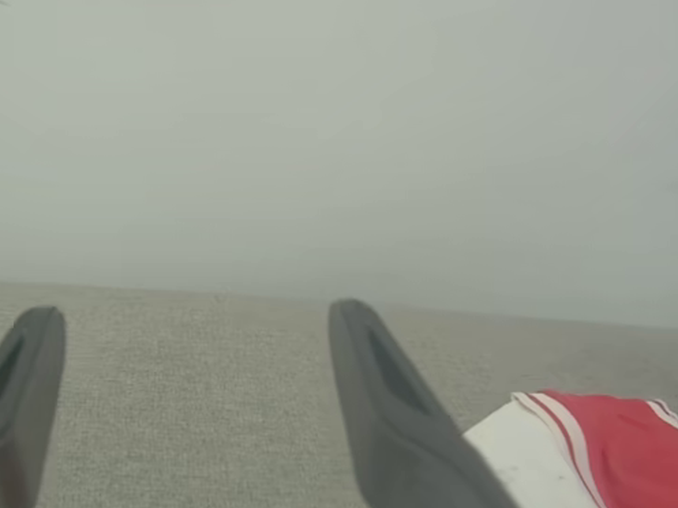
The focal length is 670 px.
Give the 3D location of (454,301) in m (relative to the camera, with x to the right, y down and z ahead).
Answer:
(0.116, 0.049, 0.711)

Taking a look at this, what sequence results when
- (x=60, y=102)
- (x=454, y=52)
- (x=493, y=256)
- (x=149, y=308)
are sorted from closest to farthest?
1. (x=149, y=308)
2. (x=60, y=102)
3. (x=454, y=52)
4. (x=493, y=256)

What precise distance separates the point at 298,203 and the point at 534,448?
0.357m

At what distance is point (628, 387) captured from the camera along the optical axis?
17.21 inches

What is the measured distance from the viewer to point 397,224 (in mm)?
658

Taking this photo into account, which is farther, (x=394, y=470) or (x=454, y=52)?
(x=454, y=52)

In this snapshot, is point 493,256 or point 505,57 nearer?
point 505,57

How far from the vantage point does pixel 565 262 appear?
0.721 m

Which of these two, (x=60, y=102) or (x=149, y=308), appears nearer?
(x=149, y=308)

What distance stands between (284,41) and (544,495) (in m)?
0.409

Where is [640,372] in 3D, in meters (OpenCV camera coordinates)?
(0.194, 0.078, 0.465)

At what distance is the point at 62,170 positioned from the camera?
0.561 m

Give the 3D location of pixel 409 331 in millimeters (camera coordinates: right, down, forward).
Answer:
(47, 53, 463)

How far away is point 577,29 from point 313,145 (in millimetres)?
250

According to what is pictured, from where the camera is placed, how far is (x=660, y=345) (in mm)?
516

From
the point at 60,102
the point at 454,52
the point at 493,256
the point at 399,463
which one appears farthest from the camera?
the point at 493,256

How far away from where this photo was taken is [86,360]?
34.7 cm

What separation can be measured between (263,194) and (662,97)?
379 mm

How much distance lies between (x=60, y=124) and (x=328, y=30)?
0.240m

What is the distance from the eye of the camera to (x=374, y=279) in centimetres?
67.8

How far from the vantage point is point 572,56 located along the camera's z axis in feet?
2.070

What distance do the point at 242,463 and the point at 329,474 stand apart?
40 millimetres

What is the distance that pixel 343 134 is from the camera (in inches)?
23.97
